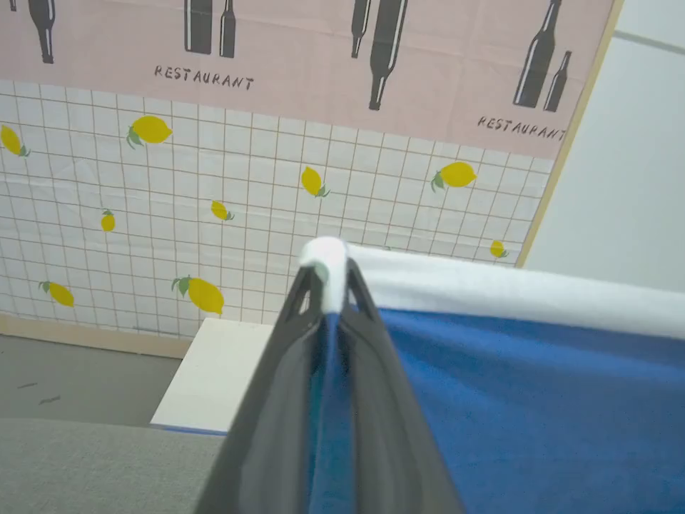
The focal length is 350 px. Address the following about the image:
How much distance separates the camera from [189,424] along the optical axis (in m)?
0.56

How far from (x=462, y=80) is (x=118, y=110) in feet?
2.05

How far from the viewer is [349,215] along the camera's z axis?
71.8 cm

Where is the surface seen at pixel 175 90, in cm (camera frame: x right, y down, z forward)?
(-29.9, -29.8, 58.9)

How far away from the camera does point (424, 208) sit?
2.367 feet

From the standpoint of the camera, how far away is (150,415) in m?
0.72

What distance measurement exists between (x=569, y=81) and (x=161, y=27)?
724 mm

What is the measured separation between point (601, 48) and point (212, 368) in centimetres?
92.8

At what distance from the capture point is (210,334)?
76.6cm

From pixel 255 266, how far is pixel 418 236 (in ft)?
1.16

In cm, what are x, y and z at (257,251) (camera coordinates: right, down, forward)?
(-18.5, -1.3, 74.0)

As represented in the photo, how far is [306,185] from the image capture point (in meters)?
0.69

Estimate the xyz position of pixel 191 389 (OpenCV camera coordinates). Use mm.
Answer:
(-278, 243, 627)

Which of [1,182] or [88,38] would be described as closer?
[88,38]

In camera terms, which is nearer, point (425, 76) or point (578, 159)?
point (425, 76)

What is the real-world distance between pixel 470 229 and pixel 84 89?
0.79m

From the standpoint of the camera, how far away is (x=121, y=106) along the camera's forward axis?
59.1 centimetres

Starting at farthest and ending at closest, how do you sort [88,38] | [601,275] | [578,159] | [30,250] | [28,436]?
[601,275] > [578,159] > [30,250] > [88,38] > [28,436]

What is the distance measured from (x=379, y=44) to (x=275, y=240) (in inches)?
16.23

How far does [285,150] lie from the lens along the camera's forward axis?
0.65 meters

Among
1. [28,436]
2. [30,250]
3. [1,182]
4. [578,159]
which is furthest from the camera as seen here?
[578,159]

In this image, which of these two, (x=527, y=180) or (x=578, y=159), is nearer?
(x=527, y=180)

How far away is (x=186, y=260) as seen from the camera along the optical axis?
0.74m
